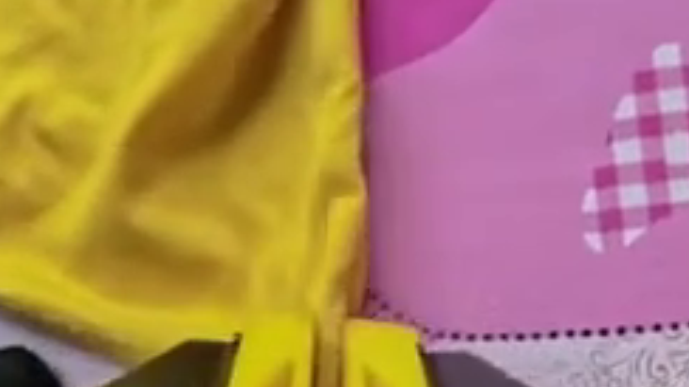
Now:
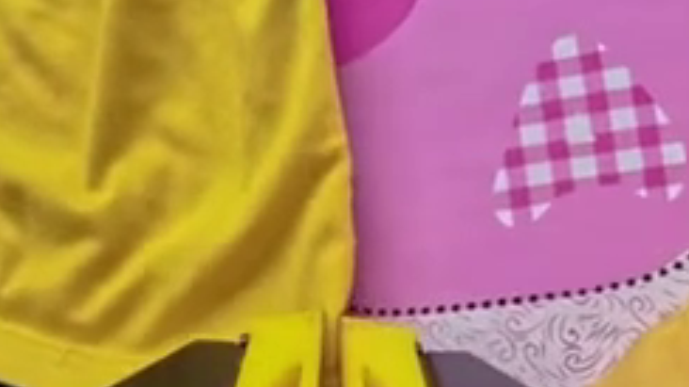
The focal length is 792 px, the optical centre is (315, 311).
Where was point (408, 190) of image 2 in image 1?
[486, 206]
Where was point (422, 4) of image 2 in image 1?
out of view
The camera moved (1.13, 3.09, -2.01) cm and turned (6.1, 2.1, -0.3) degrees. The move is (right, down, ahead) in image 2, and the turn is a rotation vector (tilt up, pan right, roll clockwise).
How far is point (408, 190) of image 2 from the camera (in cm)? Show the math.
Match in image 1: (486, 206)
Lens distortion: small
Without the rotation = (486, 206) rotated by (-6.1, -2.1, 0.3) degrees = (455, 292)
Parallax in y = 292 - 190 = 102 px
Pixels from centre = 292 - 311 = -19 px
Depth = (focal length × move down - pixels from centre × move ahead) / parallax = (792 × 3.09 - (-19) × (-2.01)) / 102 = (2447.28 - 38.19) / 102 = 2409.09 / 102 = 23.6 cm
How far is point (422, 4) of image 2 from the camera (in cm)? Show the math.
Match in image 1: out of view, so can't triangulate
Depth ≈ 23.0 cm
